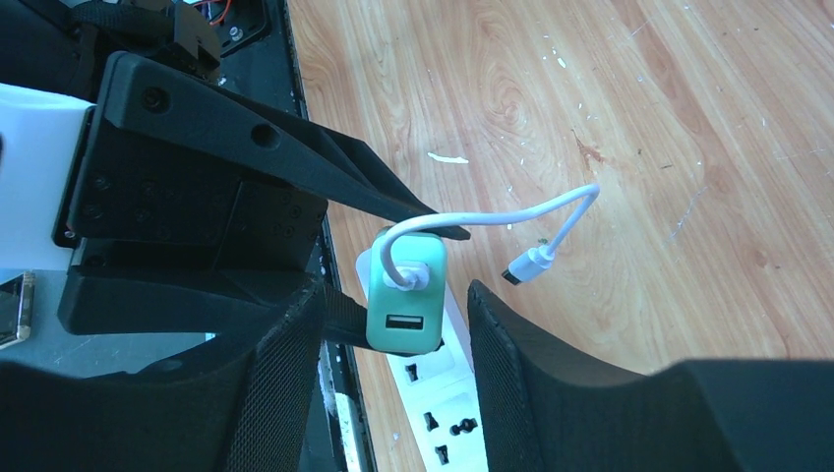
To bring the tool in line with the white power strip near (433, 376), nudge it right.
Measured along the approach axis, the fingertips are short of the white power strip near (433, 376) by 0.019 m.
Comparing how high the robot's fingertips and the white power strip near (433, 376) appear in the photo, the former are higher.
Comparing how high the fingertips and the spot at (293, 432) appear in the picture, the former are higher.
